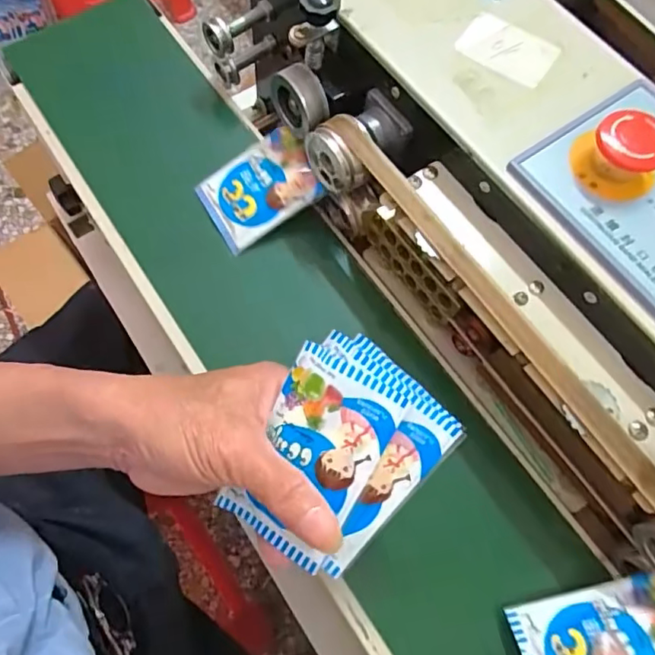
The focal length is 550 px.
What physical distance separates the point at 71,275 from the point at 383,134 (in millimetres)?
823

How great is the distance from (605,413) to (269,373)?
0.607 feet

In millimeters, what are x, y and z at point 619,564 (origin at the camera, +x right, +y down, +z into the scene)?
(177, 145, 370)

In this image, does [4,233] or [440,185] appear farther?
[4,233]

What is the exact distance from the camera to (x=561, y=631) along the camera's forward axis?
33.4cm

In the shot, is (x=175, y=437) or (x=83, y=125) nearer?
(x=175, y=437)

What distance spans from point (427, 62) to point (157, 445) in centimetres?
29.0

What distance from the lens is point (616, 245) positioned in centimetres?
32.4

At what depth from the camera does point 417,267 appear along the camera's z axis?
380 millimetres

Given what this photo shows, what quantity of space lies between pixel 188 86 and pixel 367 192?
0.353m

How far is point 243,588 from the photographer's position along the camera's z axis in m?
1.110

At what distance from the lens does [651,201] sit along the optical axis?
0.333 m

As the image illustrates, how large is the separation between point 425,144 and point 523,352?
0.150 metres

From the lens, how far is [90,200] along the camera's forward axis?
43.0cm

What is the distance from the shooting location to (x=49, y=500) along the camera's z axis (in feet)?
1.543

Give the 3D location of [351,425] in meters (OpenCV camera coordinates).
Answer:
(0.010, 0.049, 0.287)

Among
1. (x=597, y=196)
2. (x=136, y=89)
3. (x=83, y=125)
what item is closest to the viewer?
(x=597, y=196)

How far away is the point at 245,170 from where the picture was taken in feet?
1.390

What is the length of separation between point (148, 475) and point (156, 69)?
51.9 cm

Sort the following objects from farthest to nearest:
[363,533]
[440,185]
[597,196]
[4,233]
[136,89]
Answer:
[4,233] > [136,89] > [440,185] > [597,196] > [363,533]

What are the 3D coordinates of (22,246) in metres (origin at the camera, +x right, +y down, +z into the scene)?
(-0.591, -0.159, 1.006)

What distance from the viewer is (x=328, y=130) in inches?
14.86

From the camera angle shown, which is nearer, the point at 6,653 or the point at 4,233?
the point at 6,653
